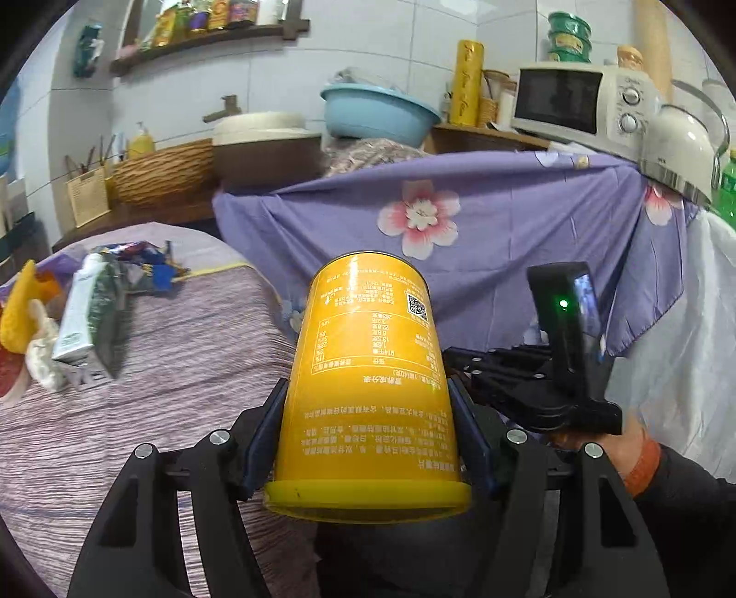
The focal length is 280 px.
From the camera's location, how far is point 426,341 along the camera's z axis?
0.105 metres

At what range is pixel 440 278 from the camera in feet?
1.732

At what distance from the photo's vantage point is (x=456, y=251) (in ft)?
1.676

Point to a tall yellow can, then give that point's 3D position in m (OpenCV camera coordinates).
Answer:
[370, 382], at (0.000, 0.022, 0.084)

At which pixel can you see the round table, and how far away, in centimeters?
(137, 391), 14.8 centimeters

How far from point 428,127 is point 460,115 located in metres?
0.254

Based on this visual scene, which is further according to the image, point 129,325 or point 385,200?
point 385,200

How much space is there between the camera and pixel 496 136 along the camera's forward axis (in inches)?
25.38

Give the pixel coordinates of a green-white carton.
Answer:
[87,317]

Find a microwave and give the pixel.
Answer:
(579,101)

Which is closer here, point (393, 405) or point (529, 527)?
point (529, 527)

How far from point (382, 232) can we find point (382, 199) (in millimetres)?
68

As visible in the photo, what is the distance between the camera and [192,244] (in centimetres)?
34.2

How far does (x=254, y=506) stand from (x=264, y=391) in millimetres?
79

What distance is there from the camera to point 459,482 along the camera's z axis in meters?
0.069

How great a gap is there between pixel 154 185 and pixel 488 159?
2.348 ft

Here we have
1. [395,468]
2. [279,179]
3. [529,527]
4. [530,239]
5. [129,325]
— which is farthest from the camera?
[279,179]

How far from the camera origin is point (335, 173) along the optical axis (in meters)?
0.589

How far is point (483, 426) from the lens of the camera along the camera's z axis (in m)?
0.078

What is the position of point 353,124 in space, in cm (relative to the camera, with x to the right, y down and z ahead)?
(-4.2, -47.1, 61.3)

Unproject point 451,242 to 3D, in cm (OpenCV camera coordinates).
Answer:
(15.5, -12.6, 51.2)
